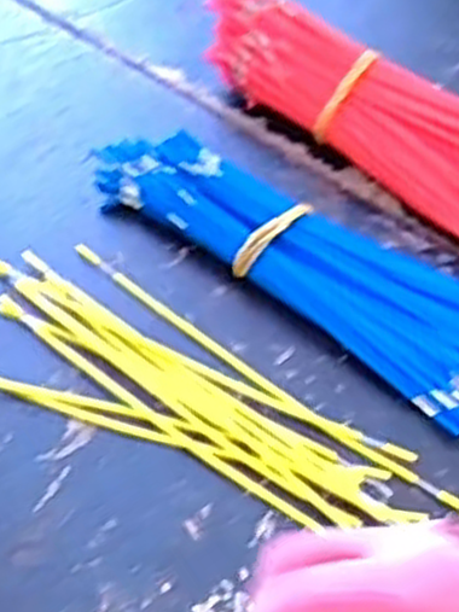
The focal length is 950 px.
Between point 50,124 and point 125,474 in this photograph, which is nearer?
point 125,474

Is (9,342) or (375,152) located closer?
(9,342)

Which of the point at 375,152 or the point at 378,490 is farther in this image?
the point at 375,152

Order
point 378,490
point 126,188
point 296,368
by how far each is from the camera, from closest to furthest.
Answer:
1. point 378,490
2. point 296,368
3. point 126,188

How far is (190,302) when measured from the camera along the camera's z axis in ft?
1.549

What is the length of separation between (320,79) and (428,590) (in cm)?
33.7

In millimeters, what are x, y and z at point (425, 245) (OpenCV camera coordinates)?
(100, -29, 495)

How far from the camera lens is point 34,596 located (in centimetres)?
38.1

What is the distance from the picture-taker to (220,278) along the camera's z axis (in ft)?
1.580

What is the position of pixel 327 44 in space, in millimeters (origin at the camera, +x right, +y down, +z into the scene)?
(52, -135, 528)

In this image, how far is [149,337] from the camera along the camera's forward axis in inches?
18.01

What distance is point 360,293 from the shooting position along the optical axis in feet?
1.494

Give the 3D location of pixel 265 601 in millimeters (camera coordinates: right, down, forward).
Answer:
(10, 81, 253)

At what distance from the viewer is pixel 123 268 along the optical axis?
19.04 inches

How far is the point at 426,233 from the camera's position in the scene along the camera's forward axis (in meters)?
0.497

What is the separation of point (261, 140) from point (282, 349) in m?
0.138

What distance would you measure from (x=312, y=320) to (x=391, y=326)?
38 mm

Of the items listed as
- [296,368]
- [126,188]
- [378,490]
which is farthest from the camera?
[126,188]

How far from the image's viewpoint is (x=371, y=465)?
413 mm

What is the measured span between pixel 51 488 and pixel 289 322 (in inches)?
5.53

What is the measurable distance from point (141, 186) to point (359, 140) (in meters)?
0.114

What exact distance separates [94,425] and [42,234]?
11.5cm

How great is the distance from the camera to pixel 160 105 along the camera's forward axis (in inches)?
21.78
